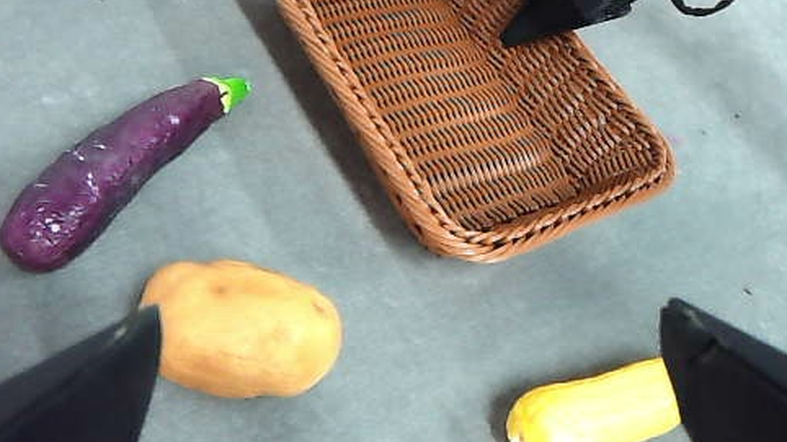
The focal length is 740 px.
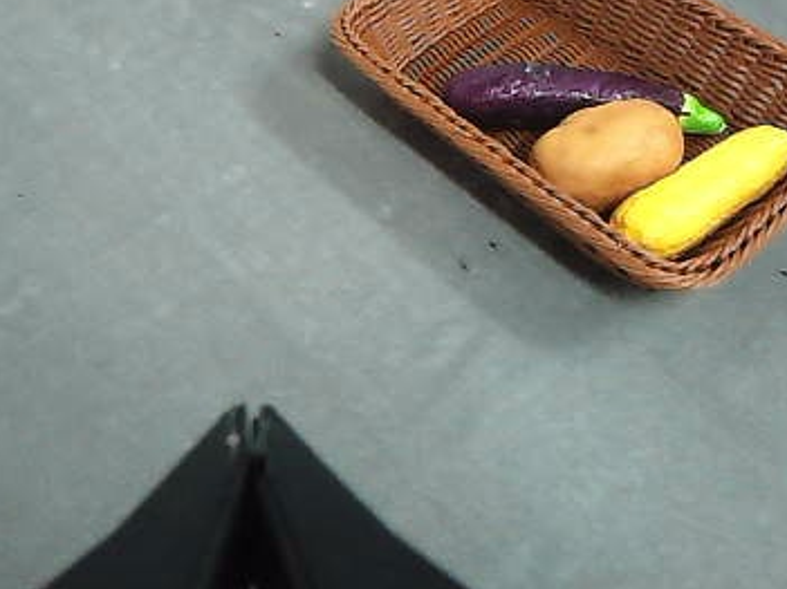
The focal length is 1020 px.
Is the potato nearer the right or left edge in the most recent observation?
right

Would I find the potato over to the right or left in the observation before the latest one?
left

